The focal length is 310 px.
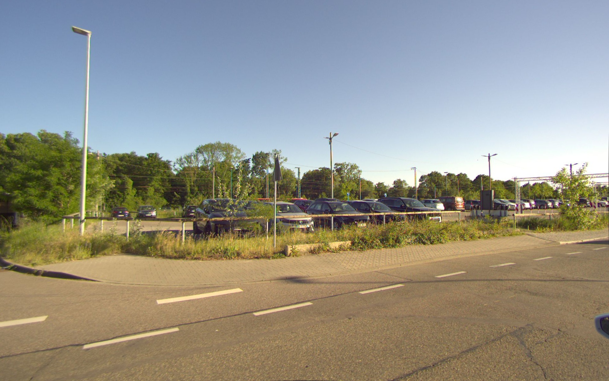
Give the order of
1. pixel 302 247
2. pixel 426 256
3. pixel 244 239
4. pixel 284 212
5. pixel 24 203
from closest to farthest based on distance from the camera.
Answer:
pixel 426 256
pixel 302 247
pixel 244 239
pixel 284 212
pixel 24 203

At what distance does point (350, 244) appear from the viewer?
993cm

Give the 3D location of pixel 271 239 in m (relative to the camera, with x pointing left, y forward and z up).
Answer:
(1.03, 9.21, -1.33)

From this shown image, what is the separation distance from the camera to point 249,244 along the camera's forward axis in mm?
9418

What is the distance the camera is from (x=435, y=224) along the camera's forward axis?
11.8 m

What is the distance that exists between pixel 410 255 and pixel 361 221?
3.75 meters

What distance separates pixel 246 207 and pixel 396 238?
5.24 m

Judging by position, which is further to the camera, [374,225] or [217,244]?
[374,225]

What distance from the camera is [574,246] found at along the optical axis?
9.53 m

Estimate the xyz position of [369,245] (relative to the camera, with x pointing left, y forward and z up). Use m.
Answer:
(-1.98, 9.84, -1.61)

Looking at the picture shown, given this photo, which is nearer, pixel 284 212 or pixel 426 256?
pixel 426 256

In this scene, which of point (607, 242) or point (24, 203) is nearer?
point (607, 242)

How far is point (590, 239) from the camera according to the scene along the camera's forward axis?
11.6 metres

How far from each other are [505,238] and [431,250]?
15.0 ft

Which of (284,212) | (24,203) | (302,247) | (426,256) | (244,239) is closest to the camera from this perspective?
(426,256)

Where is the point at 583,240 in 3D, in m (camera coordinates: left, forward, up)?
(-9.94, 11.21, -1.63)

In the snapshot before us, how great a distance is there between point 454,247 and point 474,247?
681 mm

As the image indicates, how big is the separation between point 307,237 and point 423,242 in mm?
3935

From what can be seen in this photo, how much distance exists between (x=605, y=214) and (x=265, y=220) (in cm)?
2332

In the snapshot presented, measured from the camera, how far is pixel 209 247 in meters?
9.49

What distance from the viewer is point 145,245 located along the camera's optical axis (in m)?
9.96

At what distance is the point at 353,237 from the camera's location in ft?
33.3

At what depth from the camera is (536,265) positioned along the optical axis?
6.86 metres
